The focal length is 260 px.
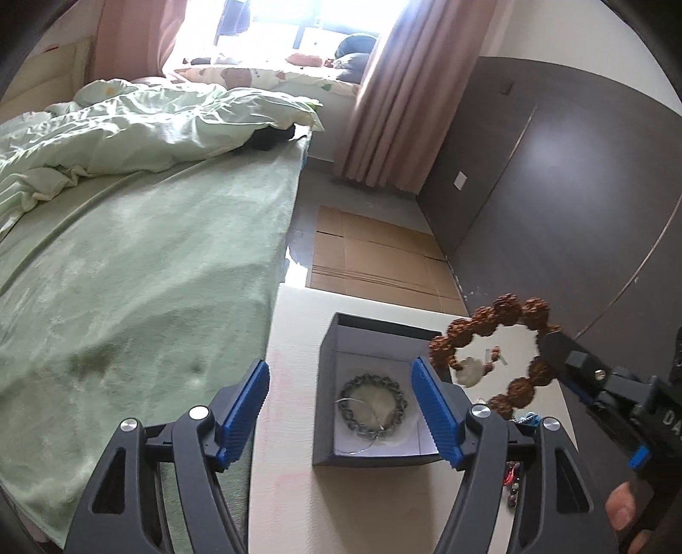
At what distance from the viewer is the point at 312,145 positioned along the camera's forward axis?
4.832ft

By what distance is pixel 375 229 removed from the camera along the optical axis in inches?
51.24

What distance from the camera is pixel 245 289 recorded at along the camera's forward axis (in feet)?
0.904

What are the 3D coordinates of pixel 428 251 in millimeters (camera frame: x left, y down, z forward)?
(-456, -212, 1308)

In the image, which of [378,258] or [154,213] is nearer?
[154,213]

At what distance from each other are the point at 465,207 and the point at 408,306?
626 millimetres

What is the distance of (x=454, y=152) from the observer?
1.265 metres

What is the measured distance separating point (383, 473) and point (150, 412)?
0.201m

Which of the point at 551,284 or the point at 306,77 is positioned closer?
the point at 551,284

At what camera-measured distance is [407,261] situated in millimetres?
1189

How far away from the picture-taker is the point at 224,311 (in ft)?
0.808

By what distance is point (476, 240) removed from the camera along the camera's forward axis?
41.84 inches

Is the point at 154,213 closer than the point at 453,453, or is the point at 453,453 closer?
the point at 453,453

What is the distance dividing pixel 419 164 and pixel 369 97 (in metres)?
0.540

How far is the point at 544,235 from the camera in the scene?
2.236 feet

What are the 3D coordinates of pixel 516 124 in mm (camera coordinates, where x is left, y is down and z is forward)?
(-766, -731, 772)

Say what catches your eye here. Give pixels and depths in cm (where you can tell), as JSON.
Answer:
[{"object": "white table", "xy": [299, 503], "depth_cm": 14.8}, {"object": "grey bead bracelet", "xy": [397, 399]}, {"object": "dark wardrobe", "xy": [576, 192]}, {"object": "green-covered bed", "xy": [128, 277], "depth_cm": 22.8}, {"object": "thin silver hoop", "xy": [362, 443]}, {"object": "dark jewelry box", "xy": [328, 409], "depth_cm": 16.3}]

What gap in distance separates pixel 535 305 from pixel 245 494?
23.2 centimetres
